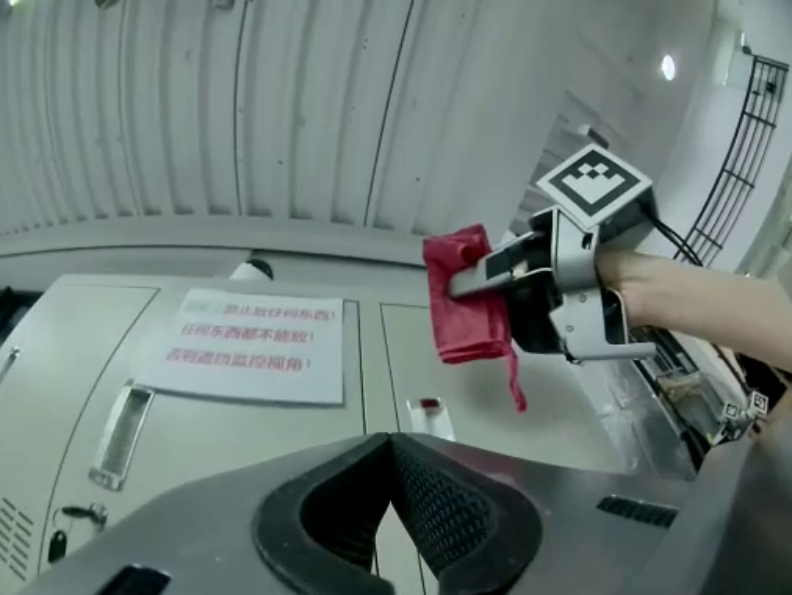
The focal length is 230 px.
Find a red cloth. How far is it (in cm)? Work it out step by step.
Location: (473, 326)
Edges: (434, 331), (507, 316)
Size in pixels = √((507 − 434)² + (331 − 316)²) = 75 px
Actual size ≈ 7.0 cm
Depth = focal length × actual size / size in pixels = 230 × 7.0 / 75 = 21.5 cm
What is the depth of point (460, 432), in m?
0.210
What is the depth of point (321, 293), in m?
0.318
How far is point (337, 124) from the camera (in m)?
0.951
